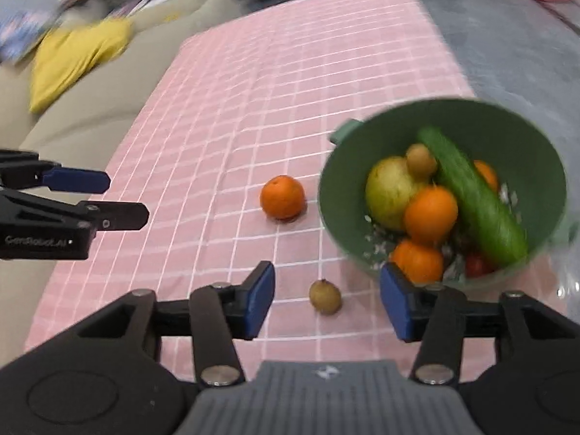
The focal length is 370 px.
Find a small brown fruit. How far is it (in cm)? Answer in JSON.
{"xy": [325, 297], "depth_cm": 29.2}
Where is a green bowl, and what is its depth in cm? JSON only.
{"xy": [519, 129], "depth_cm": 29.2}
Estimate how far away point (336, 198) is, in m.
0.311
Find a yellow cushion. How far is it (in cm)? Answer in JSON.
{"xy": [76, 56], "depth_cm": 106.5}
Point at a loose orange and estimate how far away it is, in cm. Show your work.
Pixel: (283, 197)
Endpoints: (272, 178), (293, 220)
Span in pixels = √((293 - 272)² + (220 - 178)²) = 47 px
Real span ≈ 4.9 cm
Depth = focal length × real span / span in pixels = 370 × 4.9 / 47 = 38.6 cm
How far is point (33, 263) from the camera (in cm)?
45.8
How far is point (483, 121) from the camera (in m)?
0.319
